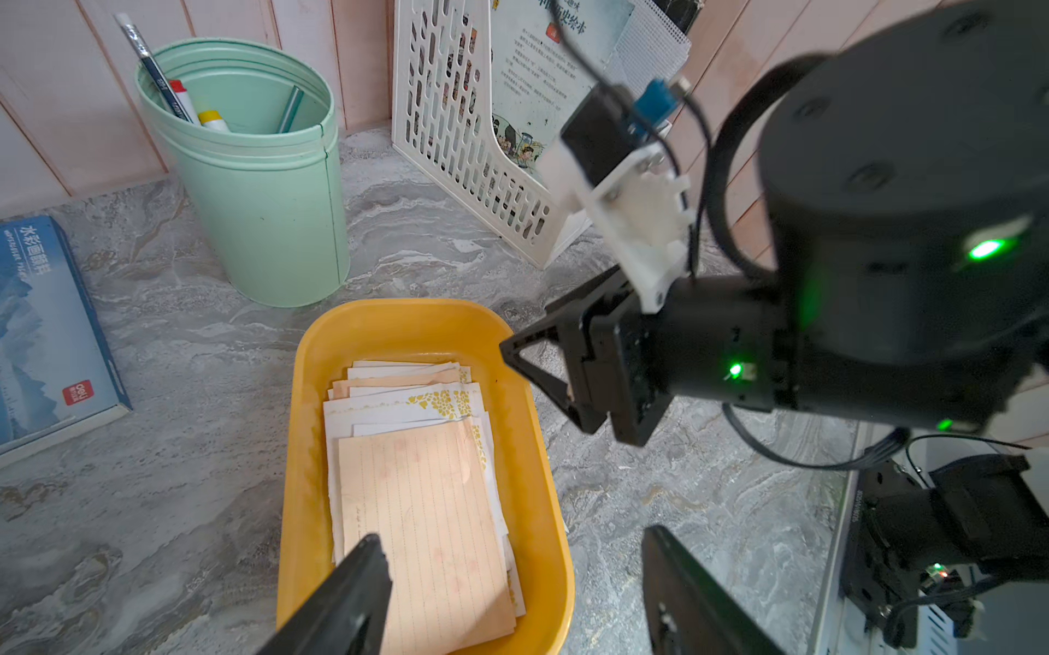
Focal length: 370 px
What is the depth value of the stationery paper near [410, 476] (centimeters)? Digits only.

27

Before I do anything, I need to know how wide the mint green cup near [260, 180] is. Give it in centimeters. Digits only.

11

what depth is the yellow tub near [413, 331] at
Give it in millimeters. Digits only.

302

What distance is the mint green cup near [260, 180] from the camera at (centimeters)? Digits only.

23

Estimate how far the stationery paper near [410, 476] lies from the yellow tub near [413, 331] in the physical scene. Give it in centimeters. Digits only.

11

